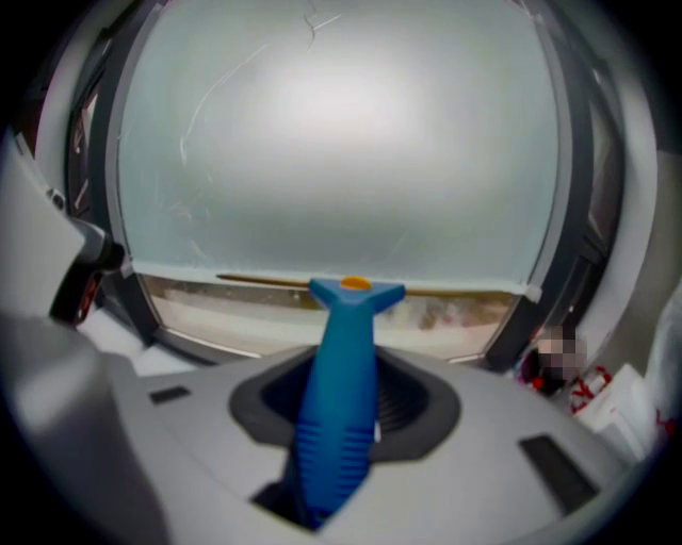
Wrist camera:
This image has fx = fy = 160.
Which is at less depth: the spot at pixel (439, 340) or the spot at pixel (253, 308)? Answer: The spot at pixel (439, 340), it seems.
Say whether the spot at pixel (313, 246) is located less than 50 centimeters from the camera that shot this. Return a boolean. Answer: True
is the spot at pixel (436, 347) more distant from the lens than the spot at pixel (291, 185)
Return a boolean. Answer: True
